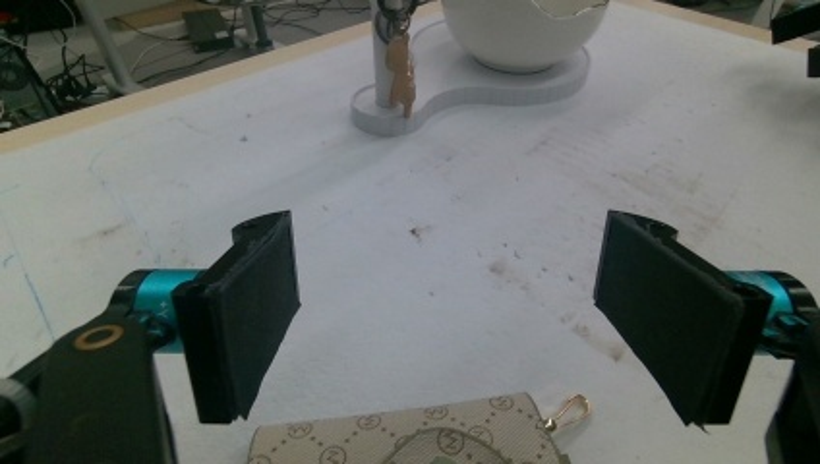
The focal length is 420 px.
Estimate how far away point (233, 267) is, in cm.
7.5
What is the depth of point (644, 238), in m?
0.088
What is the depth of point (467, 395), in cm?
17.7
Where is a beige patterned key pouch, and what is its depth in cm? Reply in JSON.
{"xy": [488, 430], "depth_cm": 14.1}
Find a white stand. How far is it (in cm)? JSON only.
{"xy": [457, 82], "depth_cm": 34.6}
